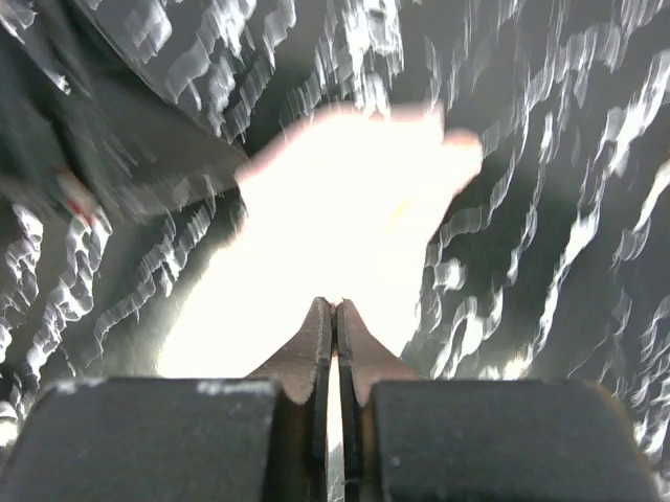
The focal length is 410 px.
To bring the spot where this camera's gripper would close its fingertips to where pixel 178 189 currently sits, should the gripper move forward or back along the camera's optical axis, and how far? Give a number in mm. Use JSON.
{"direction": "forward", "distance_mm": 49}

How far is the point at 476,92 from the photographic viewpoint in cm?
31.9

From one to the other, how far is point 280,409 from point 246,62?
0.342m

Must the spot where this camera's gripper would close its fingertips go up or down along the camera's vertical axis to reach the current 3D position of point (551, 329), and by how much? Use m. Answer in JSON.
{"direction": "down", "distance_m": 0.038}

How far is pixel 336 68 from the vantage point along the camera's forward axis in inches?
12.76

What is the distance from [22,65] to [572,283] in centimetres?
35.6

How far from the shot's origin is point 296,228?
0.319 metres

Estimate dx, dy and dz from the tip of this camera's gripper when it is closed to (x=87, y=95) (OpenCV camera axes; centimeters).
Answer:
(-10.2, -8.5, 1.8)

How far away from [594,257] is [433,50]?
0.204 metres

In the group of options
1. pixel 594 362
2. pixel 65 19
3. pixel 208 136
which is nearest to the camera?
pixel 65 19

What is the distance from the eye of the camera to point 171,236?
1.078ft

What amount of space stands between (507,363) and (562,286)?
7.4 centimetres

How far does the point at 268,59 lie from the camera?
12.85 inches

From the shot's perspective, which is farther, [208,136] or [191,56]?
[191,56]

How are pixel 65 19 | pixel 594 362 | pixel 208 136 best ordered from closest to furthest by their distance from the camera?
pixel 65 19 < pixel 208 136 < pixel 594 362

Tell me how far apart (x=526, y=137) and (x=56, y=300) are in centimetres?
39.9

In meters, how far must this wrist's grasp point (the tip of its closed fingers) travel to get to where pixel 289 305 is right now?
0.178

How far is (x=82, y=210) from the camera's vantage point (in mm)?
180

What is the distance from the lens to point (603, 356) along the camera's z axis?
313 millimetres

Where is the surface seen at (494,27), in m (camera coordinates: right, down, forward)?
(0.122, -0.179, 0.319)

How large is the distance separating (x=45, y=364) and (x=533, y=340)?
1.287 ft

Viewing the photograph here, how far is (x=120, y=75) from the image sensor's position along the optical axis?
0.175 m

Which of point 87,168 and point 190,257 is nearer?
point 87,168

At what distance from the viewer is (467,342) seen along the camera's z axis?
318 millimetres

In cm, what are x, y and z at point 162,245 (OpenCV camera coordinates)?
(-14.2, -0.8, 32.9)

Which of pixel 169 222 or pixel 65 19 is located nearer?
pixel 65 19

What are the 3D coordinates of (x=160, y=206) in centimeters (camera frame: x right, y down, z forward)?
(-8.4, -2.3, 19.1)
